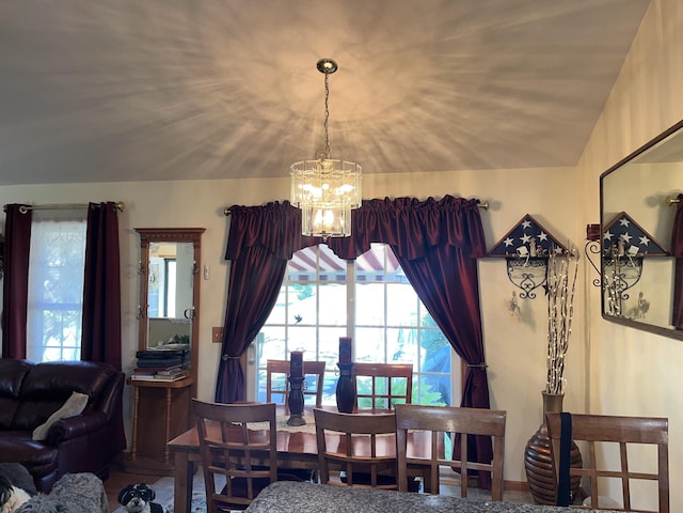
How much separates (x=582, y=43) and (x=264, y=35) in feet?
5.44

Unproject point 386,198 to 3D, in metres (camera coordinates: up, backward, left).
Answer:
(0.46, -3.62, -0.36)

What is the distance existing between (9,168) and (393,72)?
3.42m

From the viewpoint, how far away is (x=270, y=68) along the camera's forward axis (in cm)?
266

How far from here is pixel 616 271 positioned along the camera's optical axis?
2.53m

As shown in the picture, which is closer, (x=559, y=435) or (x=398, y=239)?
(x=559, y=435)

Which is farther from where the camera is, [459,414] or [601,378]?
[601,378]

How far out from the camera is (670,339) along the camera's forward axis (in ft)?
6.75

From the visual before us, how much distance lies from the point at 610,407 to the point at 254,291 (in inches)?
104

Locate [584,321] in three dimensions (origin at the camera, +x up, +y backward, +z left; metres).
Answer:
(-0.47, -3.34, -1.76)

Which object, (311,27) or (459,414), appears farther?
(311,27)

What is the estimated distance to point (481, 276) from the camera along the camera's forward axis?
140 inches

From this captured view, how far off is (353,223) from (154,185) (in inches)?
71.8

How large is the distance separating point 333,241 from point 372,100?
3.86 ft

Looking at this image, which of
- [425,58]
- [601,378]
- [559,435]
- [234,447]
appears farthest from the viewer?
[601,378]

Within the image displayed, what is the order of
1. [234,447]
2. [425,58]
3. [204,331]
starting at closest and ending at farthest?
[234,447]
[425,58]
[204,331]

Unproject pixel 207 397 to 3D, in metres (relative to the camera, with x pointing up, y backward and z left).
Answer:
(-1.18, -3.86, 1.12)

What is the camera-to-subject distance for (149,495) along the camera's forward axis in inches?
74.2

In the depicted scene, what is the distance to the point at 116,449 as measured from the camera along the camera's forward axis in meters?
3.73

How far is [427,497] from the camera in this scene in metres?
1.05

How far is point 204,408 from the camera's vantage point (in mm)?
2053

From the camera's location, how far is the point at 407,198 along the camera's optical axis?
3.61 meters

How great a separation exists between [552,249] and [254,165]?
2.37m
